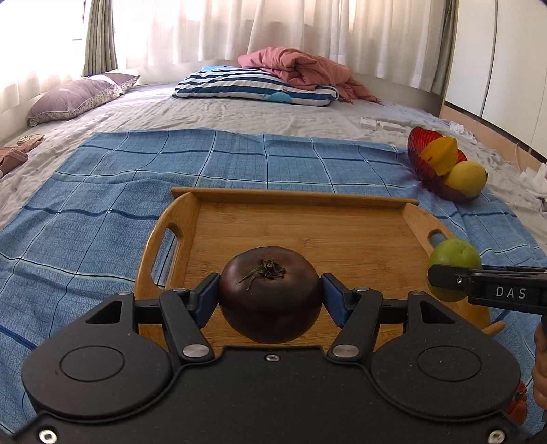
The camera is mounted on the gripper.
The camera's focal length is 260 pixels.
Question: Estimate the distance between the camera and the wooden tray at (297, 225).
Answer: The wooden tray at (297, 225) sits about 31.2 cm away.

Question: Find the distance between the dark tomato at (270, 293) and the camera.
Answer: Maybe 12.0 cm.

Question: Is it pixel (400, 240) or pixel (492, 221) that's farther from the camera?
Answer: That's pixel (492, 221).

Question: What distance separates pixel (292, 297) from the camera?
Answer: 12.1 cm or so.

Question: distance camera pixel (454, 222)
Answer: That's 35.5 cm.

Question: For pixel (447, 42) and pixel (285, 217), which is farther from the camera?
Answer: Probably pixel (447, 42).

